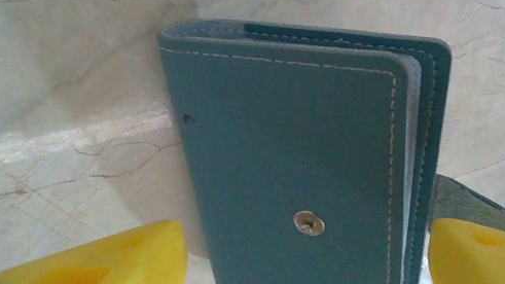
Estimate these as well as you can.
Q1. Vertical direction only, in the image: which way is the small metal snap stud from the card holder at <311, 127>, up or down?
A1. down

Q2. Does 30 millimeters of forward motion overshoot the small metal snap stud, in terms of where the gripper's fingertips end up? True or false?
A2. true

